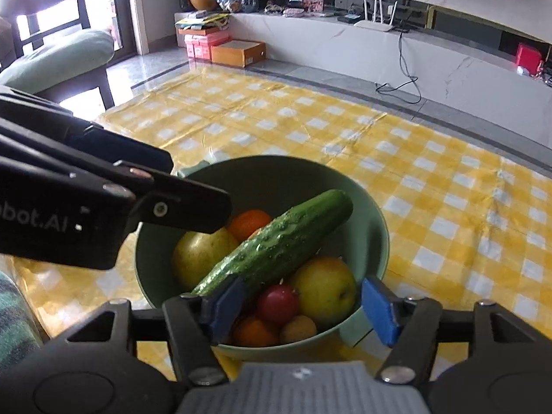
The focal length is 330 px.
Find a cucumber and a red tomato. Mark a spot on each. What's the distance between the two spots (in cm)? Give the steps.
Cucumber: at (282, 243), depth ≈ 22.8 cm
Red tomato: at (278, 303), depth ≈ 21.3 cm
Offset across the image ≈ 3.9 cm
Depth offset = 22.8 - 21.3 = 1.5 cm
Straight-line distance = sqrt(offset across the image^2 + depth offset^2) = sqrt(3.9^2 + 1.5^2) = 4.2 cm
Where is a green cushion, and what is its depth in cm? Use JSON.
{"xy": [55, 59], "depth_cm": 66.6}
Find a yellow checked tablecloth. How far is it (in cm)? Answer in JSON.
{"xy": [504, 224], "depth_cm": 36.2}
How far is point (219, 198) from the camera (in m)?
0.11
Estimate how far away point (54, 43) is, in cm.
74.9
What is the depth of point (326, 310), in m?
0.23
